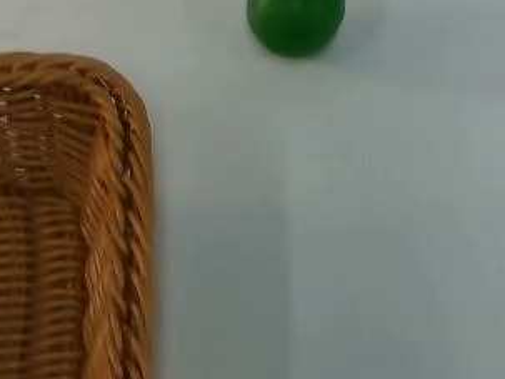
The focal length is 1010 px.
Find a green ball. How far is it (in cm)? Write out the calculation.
Pixel: (294, 5)
Edge pixels: (247, 4), (344, 4)
Span in pixels = 344 - 247 = 97 px
Real span ≈ 4.1 cm
Depth = focal length × real span / span in pixels = 1010 × 4.1 / 97 = 42.7 cm
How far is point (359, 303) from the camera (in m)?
0.41
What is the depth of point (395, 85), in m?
0.46
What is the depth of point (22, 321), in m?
0.40
